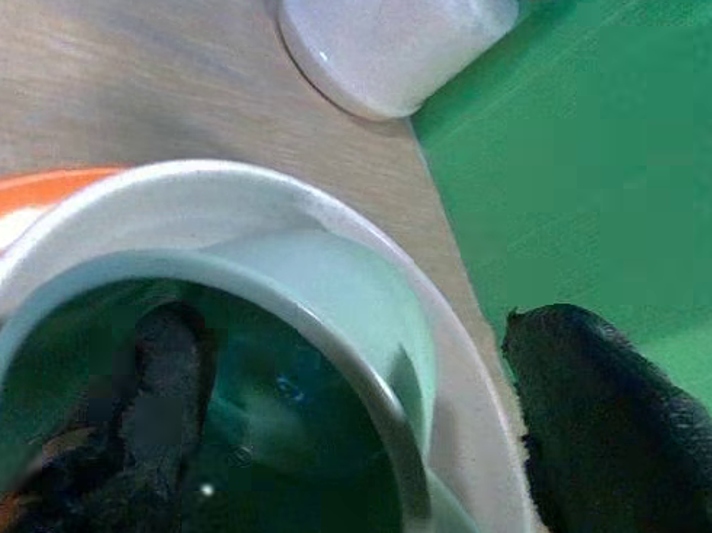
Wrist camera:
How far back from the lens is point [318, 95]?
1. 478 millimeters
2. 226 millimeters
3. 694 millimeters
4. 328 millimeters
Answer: 4.
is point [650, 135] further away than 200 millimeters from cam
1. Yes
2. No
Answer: 1.
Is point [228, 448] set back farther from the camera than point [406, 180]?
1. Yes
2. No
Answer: 2.
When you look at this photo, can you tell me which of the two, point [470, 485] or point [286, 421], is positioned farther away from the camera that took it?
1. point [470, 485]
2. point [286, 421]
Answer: 1.
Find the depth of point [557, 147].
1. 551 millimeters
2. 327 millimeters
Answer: 2.
